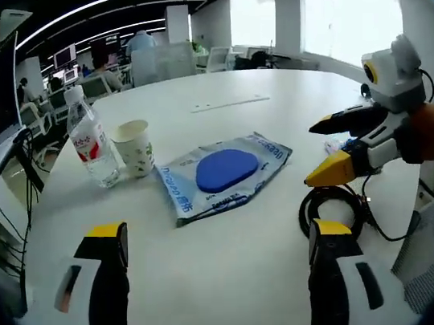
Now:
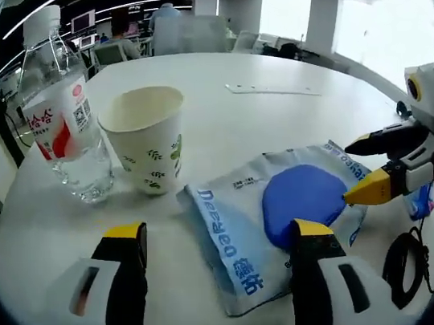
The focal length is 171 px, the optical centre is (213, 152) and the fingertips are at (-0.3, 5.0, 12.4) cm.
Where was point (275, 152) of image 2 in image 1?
[207, 145]
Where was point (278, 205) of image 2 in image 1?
[205, 171]
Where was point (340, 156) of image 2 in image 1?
[258, 141]
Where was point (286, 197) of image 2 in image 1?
[211, 167]
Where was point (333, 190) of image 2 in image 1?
[246, 161]
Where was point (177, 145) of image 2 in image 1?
[148, 147]
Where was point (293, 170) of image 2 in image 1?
[218, 153]
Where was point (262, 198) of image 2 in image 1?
[196, 169]
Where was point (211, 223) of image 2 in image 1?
[166, 180]
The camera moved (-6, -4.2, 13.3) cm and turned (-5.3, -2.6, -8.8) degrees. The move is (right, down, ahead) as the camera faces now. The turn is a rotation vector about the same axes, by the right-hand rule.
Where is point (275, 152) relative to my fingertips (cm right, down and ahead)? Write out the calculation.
In image 1: (207, 145)
Lens distortion: small
With the camera's turn undone = (207, 145) rotated by (5.3, 2.6, 8.8) degrees = (217, 129)
Shift in x = 217 - 275 = -58 px
Pixels from centre = 217 - 213 = 4 px
Depth = (focal length × move right - pixels from centre × move ahead) / shift = (171 × (-6) - 4 × 13.3) / (-58) = (-1026 - 53.2) / (-58) = -1079.2 / (-58) = 18.6 cm
Right of the camera ≈ 7.1 cm
Down from the camera ≈ 0.0 cm
Offset = (right, down, depth) - fingertips = (7.1, 0.0, 18.6) - (-0.3, 5.0, 12.4) = (7.4, -5.0, 6.2) cm
Would the fingertips close on that exact spot? no
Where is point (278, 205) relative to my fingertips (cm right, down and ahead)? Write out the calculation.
In image 1: (205, 171)
Lens distortion: too large to triangulate
Depth by eye ≈ 13.4 cm
Right of the camera ≈ 5.6 cm
Down from the camera ≈ 4.5 cm
Offset = (right, down, depth) - fingertips = (5.6, 4.5, 13.4) - (-0.3, 5.0, 12.4) = (5.9, -0.5, 1.0) cm
Would the fingertips close on that exact spot? no
